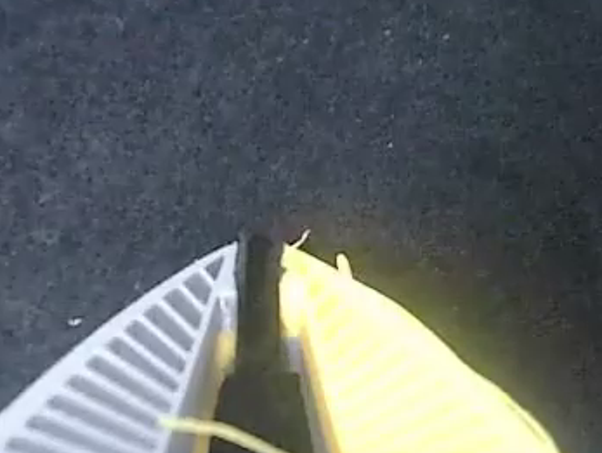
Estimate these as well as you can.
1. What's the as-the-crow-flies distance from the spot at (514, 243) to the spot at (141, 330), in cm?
6.3cm.
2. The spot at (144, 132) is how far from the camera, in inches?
4.8in.
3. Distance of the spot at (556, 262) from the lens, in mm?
132mm.
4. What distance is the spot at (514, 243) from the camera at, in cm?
13.1cm.
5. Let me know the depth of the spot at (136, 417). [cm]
8.9cm.
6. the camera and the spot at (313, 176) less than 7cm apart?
No.
